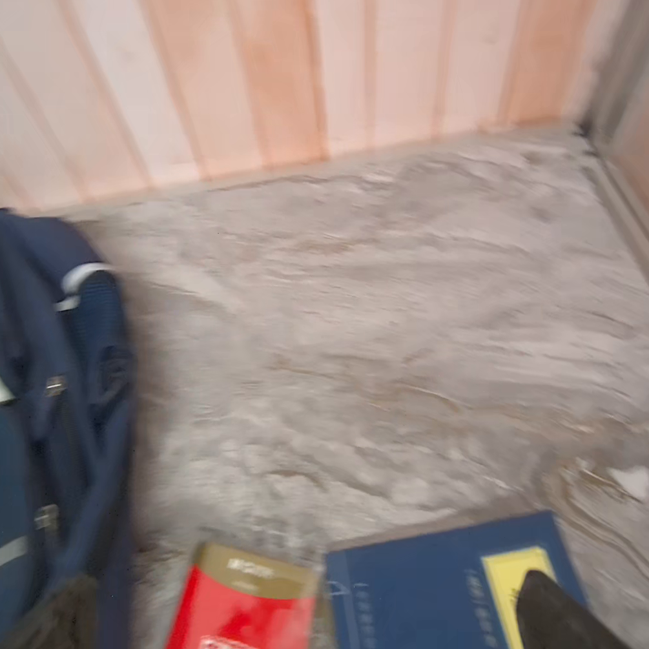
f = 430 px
> How far must I push the gripper forward so the fingertips line up with the red packet?
Options: 18.4 inches | 6.0 inches | 10.5 inches | 3.4 inches
3.4 inches
> For the red packet, give the up-or-down offset from the gripper's boresight in the wrist image.
Options: 6.2 inches down | 6.2 inches up
6.2 inches down
> Is the target, the red packet, left or right of where the fingers are?
Options: right | left
left
